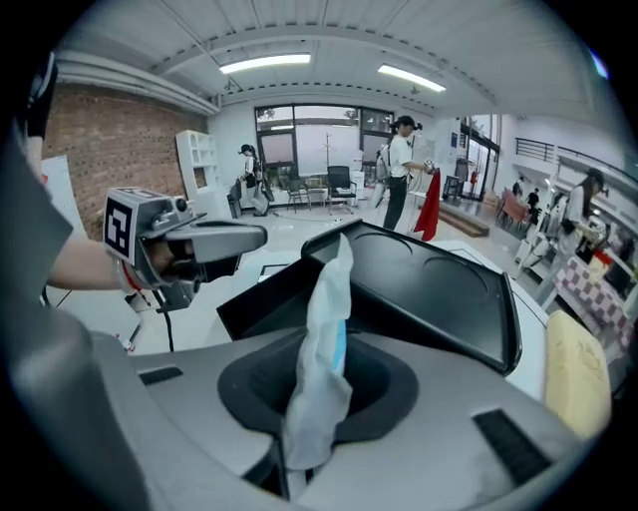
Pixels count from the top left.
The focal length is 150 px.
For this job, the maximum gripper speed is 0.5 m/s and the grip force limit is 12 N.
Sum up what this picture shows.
A wide fisheye view from a gripper shows a crumpled whitish item in front of a black tray-like object on a table, with people working in a large room behind.

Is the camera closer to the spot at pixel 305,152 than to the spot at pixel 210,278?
nope

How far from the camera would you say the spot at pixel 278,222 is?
The photo places the spot at pixel 278,222 at a depth of 306 centimetres.

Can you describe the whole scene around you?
A pale, crumpled item stands upright at your gripper, in front of a black tray-like object on a white table, with another gripper device bearing a square black-and-white marker on the left. Behind the table is a bright, open room with a brick wall, white shelves, chairs and large windows. Several people are standing around, including one in a white top and dark cap next to a red cloth.

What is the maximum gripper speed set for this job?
0.5 m/s

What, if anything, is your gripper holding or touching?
A crumpled, whitish translucent plastic-like item

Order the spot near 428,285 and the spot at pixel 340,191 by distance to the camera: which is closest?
Comparing how far the spot near 428,285 and the spot at pixel 340,191 are from the camera, the nearer is the spot near 428,285.

